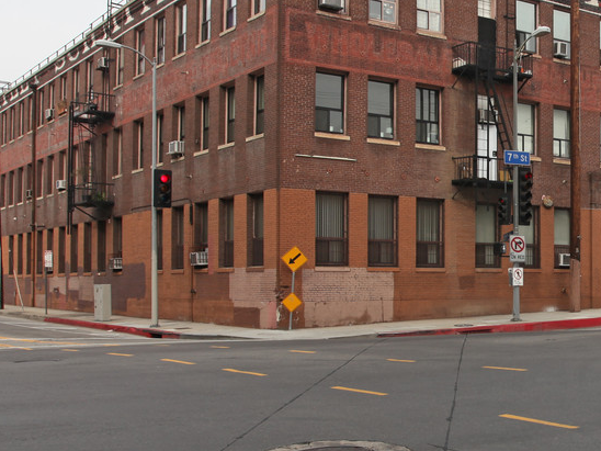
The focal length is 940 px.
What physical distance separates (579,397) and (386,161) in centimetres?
1883

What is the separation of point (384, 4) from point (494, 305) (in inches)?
433

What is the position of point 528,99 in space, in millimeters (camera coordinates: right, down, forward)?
(8281, -4596, 33579)

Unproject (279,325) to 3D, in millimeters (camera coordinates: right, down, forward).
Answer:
(-595, 2962, 28810)

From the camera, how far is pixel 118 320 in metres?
37.0

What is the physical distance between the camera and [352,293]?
29.6 metres

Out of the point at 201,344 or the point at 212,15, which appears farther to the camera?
the point at 212,15

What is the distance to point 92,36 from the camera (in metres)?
46.6

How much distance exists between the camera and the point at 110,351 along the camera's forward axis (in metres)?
21.2

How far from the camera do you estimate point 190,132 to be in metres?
35.4

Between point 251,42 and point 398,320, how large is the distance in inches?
399

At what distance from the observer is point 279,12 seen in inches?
1131

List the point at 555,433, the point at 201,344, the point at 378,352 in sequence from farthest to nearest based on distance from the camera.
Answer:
the point at 201,344 > the point at 378,352 > the point at 555,433

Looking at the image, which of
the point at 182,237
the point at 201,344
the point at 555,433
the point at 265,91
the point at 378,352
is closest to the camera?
the point at 555,433

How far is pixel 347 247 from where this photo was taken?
2979 centimetres

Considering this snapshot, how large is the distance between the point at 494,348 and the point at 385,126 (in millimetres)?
12763

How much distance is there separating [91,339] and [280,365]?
37.6 ft

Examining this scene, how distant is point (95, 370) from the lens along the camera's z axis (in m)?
16.6

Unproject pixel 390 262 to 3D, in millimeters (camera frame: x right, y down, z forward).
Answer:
(2933, 1212, 30626)

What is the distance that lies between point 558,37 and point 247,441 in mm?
28833

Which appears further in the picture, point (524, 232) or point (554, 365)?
point (524, 232)

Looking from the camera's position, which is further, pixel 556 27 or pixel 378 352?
pixel 556 27

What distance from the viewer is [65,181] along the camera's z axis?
49.2m
